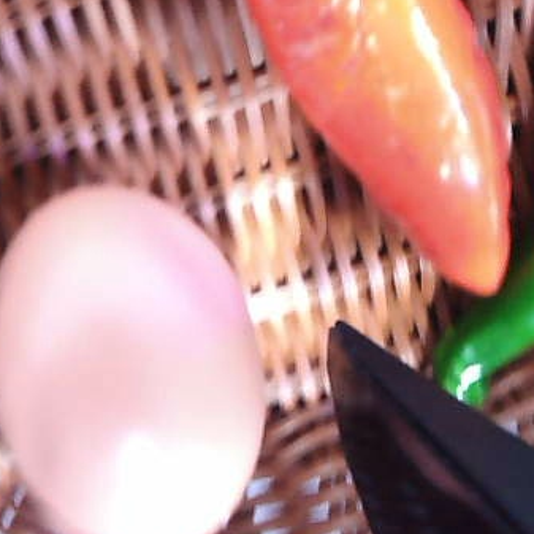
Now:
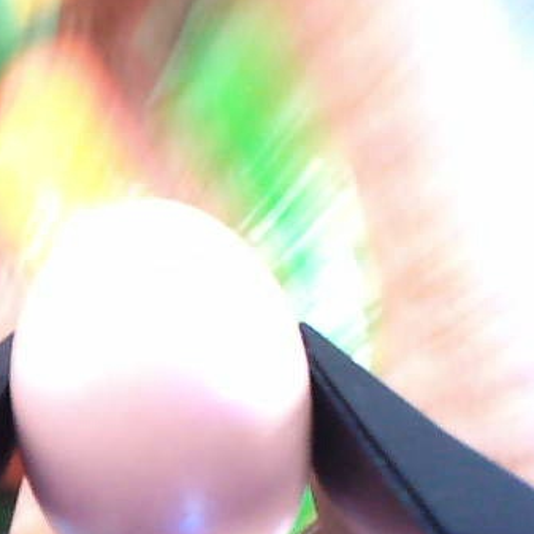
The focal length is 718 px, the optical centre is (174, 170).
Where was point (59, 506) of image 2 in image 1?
moved
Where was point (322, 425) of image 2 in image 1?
on the gripper
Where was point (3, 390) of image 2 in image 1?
on the gripper
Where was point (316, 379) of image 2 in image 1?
on the gripper
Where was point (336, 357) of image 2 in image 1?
on the gripper
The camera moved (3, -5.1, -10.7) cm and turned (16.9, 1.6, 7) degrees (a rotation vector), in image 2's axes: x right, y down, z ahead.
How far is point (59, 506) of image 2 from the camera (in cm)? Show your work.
In image 1: it moved, so can't triangulate
Estimated depth ≈ 8.8 cm
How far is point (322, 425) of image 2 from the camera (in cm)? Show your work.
In image 1: it moves with the camera, so can't triangulate
Estimated depth ≈ 10.2 cm
